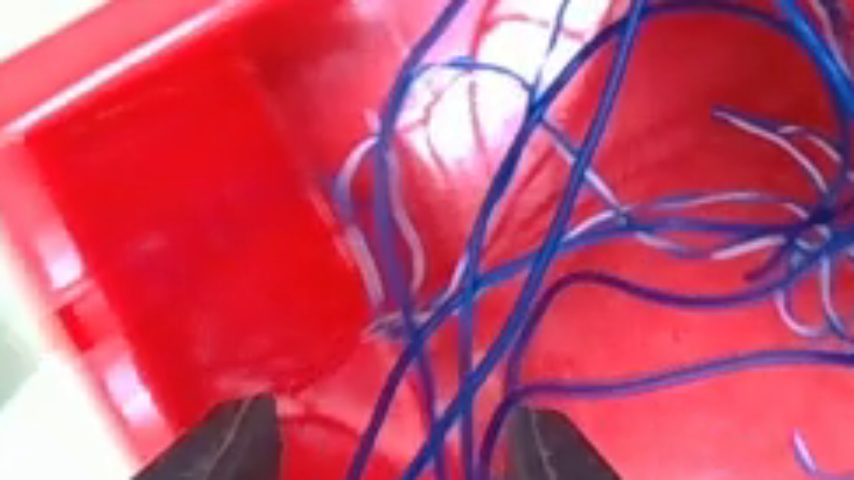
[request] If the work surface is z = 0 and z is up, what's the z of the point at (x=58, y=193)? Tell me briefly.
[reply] It's 7.3 cm up.
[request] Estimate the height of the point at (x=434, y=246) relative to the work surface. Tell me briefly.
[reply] It's 0.0 cm up.
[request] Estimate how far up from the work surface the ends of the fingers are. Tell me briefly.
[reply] The drop is 9.9 cm.
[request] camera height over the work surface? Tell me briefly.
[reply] It's 23.1 cm up.
